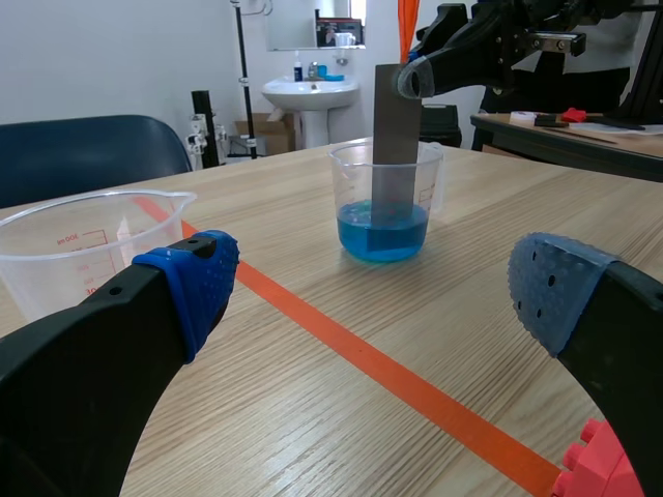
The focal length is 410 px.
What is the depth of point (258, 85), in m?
2.409
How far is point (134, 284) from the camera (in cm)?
8.5
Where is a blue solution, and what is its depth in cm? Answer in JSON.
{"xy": [395, 240], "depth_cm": 33.3}
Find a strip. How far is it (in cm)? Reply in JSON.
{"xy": [516, 461], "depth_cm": 17.6}
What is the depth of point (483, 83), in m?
0.305
